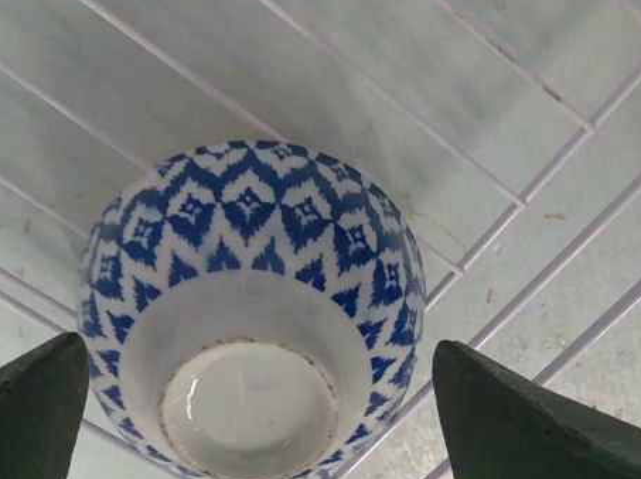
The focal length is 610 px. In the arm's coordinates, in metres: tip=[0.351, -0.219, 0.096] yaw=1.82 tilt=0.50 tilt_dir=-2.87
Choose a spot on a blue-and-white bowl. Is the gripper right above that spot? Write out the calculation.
Blue-and-white bowl: at (252, 298)
Where the gripper would land: (255, 350)
Offset right in the image ≈ -0.001 m
Offset up in the image ≈ 0.011 m
Image right, in the arm's axes = (cos(yaw), sin(yaw)) = (cos(1.82), sin(1.82)) = (-0.247, 0.969)
Image up, in the arm's axes = (-sin(yaw), cos(yaw)) = (-0.969, -0.247)
Move = offset right * image right + offset up * image up = -0.001 * (-0.247, 0.969) + 0.011 * (-0.969, -0.247) = (-0.010, -0.004) m
Target = tip + move = (0.351, -0.219) + (-0.010, -0.004) = (0.341, -0.223) m
Length of the move = sqrt((-0.010)^2 + (-0.004)^2) = 0.011 m
Lined up (within 0.02 m)? 0.011 < 0.02, so yes
